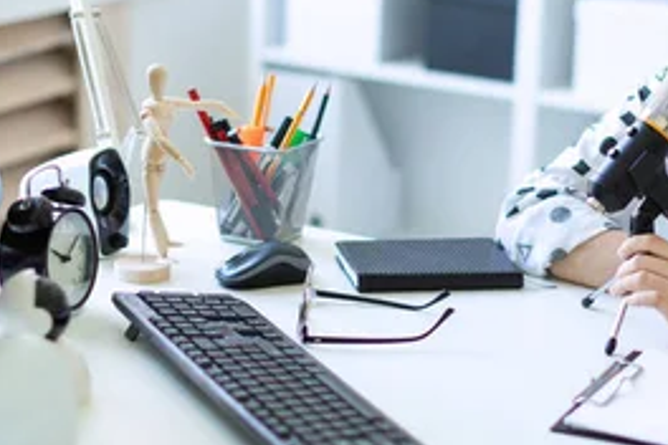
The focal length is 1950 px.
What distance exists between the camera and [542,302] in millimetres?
1893

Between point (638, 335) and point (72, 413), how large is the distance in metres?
0.59

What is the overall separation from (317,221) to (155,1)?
515 millimetres

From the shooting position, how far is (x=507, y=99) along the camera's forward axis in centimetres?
350

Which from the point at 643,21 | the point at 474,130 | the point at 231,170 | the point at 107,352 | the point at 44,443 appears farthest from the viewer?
the point at 474,130

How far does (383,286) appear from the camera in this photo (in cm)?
190

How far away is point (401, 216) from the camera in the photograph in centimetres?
386

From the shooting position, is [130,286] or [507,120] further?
[507,120]

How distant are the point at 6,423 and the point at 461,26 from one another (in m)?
2.11

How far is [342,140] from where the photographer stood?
3.61 m

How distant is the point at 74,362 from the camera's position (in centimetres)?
152

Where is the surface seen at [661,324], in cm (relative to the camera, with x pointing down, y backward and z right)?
(10, -182, 31)

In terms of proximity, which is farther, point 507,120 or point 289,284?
point 507,120

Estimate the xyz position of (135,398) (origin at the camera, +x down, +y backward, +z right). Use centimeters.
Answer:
(14, -161, -16)

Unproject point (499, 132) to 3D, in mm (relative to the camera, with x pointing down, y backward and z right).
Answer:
(-172, -3728, 317)

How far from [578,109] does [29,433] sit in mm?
2086

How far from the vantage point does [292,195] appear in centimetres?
204

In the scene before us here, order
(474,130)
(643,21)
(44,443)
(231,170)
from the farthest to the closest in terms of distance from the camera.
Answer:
(474,130)
(643,21)
(231,170)
(44,443)

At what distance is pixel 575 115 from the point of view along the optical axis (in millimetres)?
3453

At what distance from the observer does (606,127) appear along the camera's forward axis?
6.84 ft

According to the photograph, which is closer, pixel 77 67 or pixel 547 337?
pixel 547 337

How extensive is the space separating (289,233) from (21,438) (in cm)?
70

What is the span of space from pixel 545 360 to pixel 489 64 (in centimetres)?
172
